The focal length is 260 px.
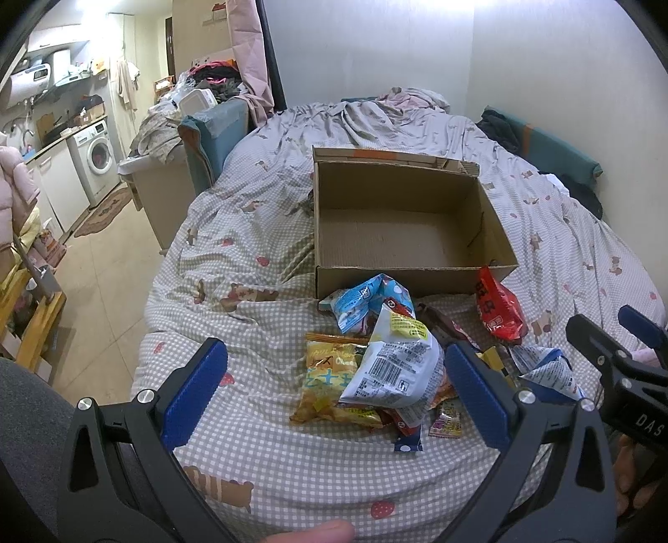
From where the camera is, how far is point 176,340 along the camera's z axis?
26.8cm

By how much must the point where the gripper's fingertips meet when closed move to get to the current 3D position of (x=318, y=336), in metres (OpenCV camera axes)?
(-0.019, 0.041, 0.146)

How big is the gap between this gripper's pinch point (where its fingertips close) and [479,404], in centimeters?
8.0

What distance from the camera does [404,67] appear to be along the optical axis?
4.322ft

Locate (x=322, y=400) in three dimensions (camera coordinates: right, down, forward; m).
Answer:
(-0.012, 0.122, 0.214)

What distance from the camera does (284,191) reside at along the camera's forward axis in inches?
21.85

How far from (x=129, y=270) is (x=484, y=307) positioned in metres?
1.565

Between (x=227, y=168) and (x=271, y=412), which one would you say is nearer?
(x=271, y=412)

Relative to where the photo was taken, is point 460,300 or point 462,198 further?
point 462,198

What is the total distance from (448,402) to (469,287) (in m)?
0.173

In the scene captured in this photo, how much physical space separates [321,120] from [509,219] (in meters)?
1.041

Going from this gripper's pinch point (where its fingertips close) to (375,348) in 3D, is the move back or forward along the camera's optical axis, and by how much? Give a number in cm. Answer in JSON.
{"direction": "forward", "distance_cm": 8.3}

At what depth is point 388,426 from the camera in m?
0.219

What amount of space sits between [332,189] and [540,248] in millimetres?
449

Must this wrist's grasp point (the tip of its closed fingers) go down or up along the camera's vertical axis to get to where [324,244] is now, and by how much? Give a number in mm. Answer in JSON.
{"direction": "up", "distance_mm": 72}

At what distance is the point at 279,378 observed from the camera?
0.867 feet

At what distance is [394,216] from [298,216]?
0.589 ft

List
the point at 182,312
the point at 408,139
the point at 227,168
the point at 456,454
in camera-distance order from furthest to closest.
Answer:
the point at 408,139, the point at 227,168, the point at 182,312, the point at 456,454

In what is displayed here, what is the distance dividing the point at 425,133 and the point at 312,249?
3.223 ft

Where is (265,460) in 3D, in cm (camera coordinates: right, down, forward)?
(-6.2, 17.0, 17.4)

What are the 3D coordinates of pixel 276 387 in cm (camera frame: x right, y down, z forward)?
(-6.6, 13.2, 25.8)

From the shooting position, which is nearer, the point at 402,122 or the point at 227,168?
the point at 227,168

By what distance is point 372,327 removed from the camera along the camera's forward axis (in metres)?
0.279

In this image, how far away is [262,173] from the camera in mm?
608

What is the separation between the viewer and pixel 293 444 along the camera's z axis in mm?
195

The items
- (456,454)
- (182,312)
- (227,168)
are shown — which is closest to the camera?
(456,454)

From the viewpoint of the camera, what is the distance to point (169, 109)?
0.644 m
